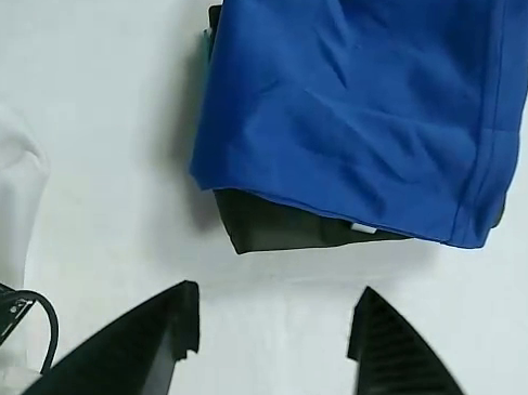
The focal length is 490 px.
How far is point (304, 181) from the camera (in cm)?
24.5
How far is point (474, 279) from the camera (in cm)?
32.0
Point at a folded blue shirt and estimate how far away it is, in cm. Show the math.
Location: (356, 99)
Endpoints: (201, 111), (521, 120)
Apparent span = √((521 - 201)² + (120 - 111)²) = 320 px
Real span ≈ 16.4 cm
Distance = focal length × real span / apparent span = 490 × 16.4 / 320 = 25.1 cm
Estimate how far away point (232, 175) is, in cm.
24.2
